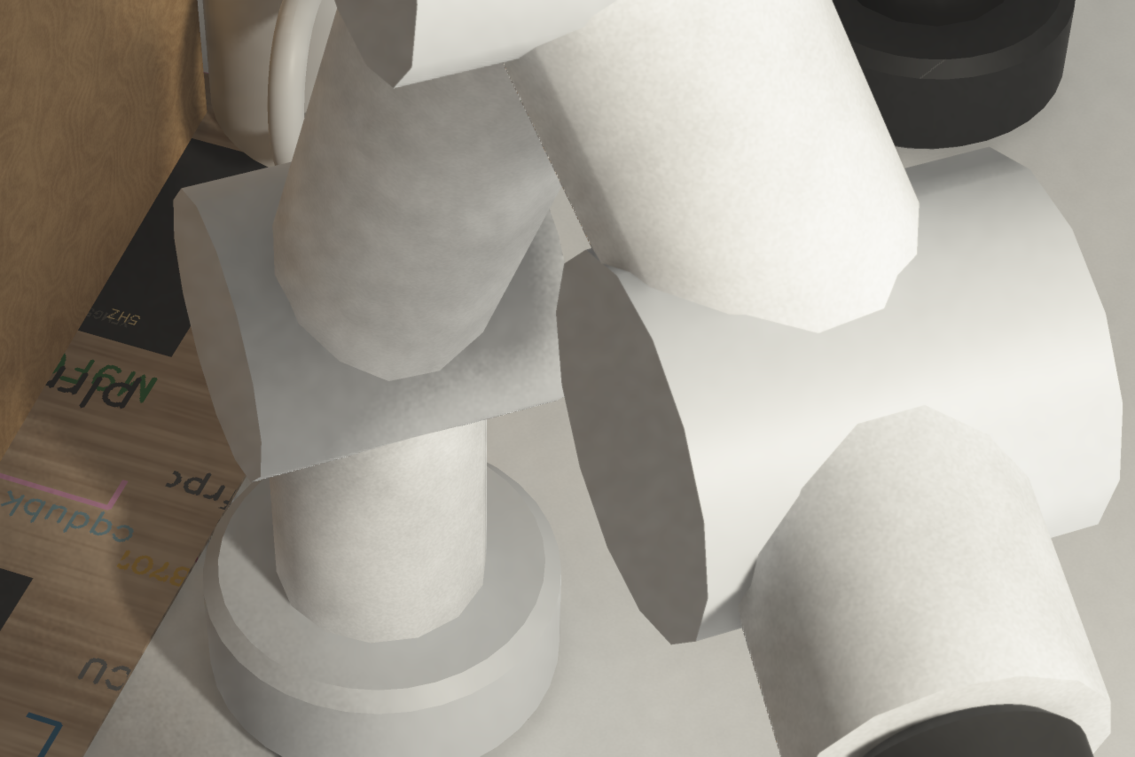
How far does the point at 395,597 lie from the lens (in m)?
0.757

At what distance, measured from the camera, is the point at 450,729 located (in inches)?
30.30

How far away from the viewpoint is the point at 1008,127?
94.1 centimetres

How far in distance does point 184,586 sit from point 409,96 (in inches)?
11.96

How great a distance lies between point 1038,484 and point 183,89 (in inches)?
18.02

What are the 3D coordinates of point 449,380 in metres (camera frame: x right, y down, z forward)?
(-0.026, 0.000, 0.697)

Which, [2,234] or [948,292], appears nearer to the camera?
[948,292]

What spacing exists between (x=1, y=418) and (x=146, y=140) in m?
0.102

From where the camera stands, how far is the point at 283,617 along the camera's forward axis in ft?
2.536

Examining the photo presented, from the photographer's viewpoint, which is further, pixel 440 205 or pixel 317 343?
pixel 317 343

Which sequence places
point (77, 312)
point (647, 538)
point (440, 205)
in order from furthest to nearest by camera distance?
point (77, 312) > point (440, 205) > point (647, 538)

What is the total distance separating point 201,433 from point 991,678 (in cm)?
41.7

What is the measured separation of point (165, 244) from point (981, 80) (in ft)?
0.784

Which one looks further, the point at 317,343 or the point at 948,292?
the point at 317,343

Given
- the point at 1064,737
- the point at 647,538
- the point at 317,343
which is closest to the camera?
the point at 1064,737

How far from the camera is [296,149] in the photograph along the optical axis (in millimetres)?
639

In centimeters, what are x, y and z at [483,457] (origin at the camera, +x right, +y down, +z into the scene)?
(-2.0, 1.9, 75.2)

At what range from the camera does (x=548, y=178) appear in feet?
1.925

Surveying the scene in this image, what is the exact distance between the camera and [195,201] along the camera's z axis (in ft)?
2.275

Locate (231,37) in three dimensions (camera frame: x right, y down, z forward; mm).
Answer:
(-95, -97, 904)

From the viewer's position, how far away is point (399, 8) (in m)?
0.472

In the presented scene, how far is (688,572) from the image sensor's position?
1.672 feet

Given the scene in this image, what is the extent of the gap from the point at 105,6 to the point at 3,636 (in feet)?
0.555
